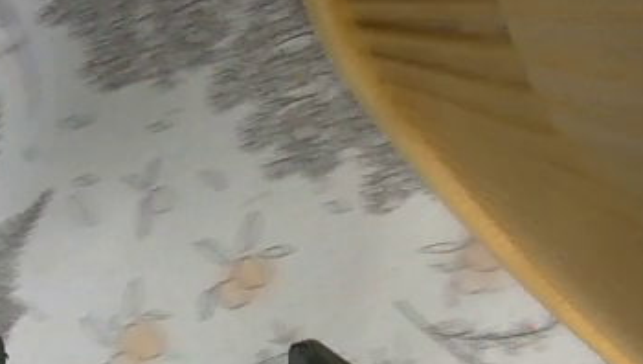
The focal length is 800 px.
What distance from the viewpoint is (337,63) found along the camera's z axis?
0.199m

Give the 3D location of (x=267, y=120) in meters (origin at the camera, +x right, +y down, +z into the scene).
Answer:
(-0.014, -0.015, 0.205)

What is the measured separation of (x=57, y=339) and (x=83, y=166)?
51 mm

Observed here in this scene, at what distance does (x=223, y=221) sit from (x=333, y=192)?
1.16 inches

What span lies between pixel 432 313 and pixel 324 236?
0.122 feet

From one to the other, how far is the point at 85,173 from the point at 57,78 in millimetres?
26

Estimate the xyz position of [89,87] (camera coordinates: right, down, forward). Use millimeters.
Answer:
(-59, -24, 197)

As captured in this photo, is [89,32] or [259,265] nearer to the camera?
[89,32]

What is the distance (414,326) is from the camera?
0.733 ft

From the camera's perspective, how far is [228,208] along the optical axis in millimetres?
209

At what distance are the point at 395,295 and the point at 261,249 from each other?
3.8 centimetres

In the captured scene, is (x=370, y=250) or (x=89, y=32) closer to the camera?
(x=89, y=32)

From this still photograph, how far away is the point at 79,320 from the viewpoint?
21.2 cm

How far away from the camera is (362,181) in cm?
21.2

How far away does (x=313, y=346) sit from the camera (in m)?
0.140

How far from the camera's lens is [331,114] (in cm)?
20.6

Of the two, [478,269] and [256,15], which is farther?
[478,269]

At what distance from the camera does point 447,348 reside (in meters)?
0.226

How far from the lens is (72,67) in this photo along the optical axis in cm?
19.5

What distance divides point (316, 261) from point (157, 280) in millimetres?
43

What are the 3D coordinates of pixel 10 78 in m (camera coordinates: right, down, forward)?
(-0.079, -0.027, 0.194)
